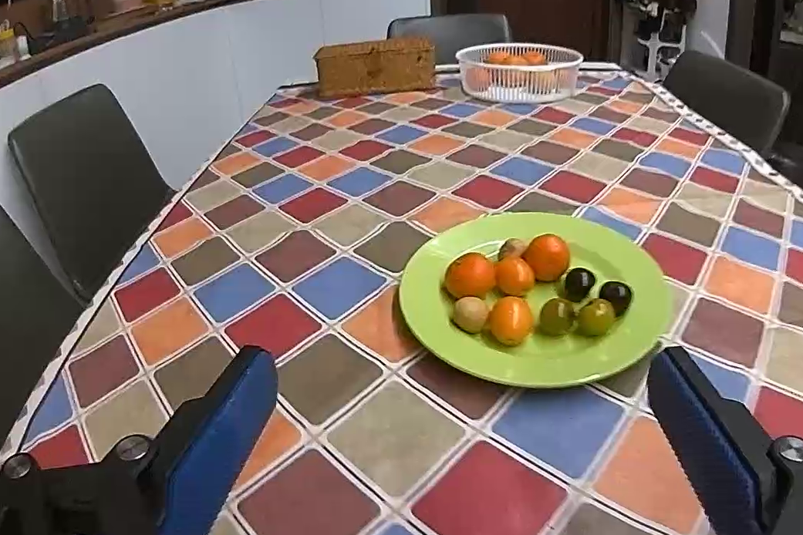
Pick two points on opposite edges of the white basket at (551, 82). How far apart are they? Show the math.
Actual size: about 23.1 cm
Opposite edges: (460, 70), (577, 74)
Size in pixels = sqrt((577 - 460)^2 + (74 - 70)^2) = 117 px
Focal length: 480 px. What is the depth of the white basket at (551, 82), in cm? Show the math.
Distance from the camera = focal length * actual size / size in pixels = 480 * 23.1 / 117 = 94.8 cm
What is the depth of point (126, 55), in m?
1.046
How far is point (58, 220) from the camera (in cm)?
69.2
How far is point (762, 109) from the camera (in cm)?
66.2
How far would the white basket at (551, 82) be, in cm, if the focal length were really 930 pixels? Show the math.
Distance from the camera = focal length * actual size / size in pixels = 930 * 23.1 / 117 = 183.6 cm
